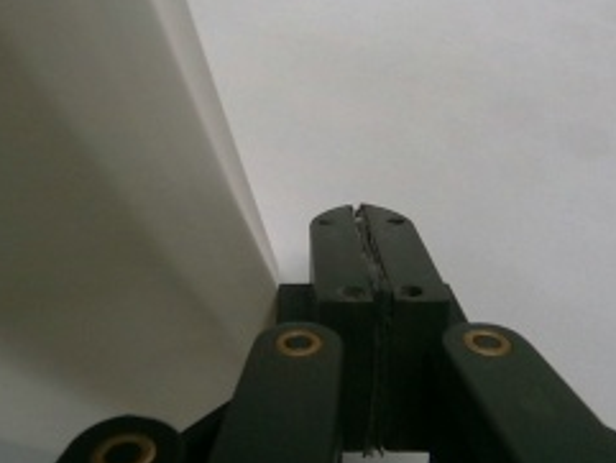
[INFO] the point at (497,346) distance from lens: 7.0 cm
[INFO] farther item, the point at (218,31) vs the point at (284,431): the point at (218,31)
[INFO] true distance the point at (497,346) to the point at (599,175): 7.6 cm
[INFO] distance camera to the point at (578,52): 14.4 cm
